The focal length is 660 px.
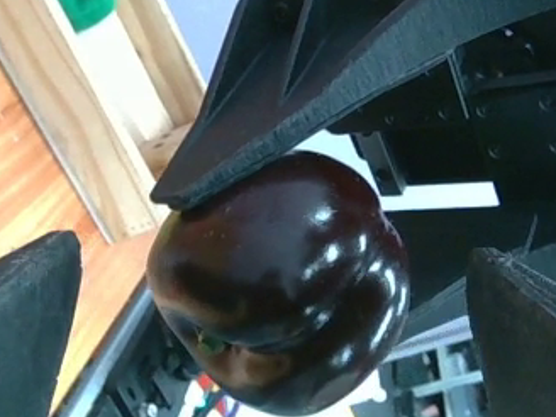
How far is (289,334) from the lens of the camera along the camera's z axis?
144 mm

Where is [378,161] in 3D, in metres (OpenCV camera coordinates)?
(0.035, -0.017, 0.233)

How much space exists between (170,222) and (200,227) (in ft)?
0.042

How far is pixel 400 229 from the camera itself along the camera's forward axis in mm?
221

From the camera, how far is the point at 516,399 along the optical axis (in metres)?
0.118

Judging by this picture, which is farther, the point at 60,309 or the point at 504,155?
the point at 504,155

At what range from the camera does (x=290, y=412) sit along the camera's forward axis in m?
0.157

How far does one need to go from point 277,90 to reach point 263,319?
0.058 m

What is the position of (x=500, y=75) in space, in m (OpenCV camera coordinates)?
(0.067, -0.040, 0.197)

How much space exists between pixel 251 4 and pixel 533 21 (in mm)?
80

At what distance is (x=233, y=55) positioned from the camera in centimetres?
18.0

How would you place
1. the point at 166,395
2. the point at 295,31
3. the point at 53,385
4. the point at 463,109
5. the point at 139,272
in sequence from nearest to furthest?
the point at 53,385 < the point at 295,31 < the point at 463,109 < the point at 166,395 < the point at 139,272

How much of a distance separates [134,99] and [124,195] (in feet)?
0.566

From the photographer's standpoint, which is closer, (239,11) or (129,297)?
(239,11)

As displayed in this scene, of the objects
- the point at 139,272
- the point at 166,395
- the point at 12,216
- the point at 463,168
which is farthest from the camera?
the point at 139,272

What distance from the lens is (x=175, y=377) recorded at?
1.707 feet

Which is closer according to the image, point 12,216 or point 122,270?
point 12,216

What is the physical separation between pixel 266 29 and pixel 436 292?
0.295 ft

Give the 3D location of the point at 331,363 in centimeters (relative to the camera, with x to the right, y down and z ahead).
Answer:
(1.2, 3.4, 14.8)

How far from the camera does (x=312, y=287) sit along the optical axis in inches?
5.53

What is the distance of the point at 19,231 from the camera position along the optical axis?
1.357 feet

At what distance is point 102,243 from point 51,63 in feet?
0.455

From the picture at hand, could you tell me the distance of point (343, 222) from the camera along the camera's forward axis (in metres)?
0.147
